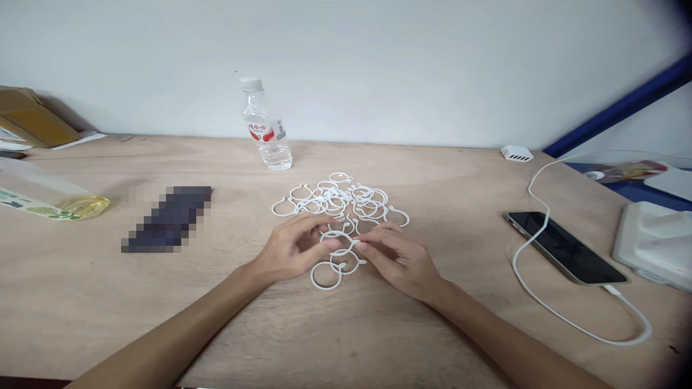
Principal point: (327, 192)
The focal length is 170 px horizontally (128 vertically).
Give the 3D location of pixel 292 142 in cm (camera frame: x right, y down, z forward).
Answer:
(-10.9, -20.8, 52.5)

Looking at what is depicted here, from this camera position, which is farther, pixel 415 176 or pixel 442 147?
pixel 442 147

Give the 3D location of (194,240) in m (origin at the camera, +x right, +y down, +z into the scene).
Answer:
(-0.220, 0.104, 0.278)

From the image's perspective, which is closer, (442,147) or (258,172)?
(258,172)

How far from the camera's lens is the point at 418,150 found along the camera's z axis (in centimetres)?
52.1

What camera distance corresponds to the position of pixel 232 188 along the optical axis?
1.210ft

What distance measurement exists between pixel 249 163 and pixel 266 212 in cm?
22.1

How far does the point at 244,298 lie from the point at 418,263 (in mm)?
200

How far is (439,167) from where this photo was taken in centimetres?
44.5

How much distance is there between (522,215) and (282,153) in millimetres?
527

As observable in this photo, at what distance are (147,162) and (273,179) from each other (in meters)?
0.361

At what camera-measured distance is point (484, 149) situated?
534 millimetres

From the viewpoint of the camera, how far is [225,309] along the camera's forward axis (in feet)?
0.579

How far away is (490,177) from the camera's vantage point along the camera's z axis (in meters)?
0.421

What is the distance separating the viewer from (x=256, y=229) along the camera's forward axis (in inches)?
11.42

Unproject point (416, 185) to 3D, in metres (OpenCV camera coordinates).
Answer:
(0.206, -0.023, 0.388)

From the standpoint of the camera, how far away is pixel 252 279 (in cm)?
19.3

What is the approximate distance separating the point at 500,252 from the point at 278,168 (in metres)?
0.484

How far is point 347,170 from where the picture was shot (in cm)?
42.4

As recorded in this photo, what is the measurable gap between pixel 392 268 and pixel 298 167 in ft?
1.150
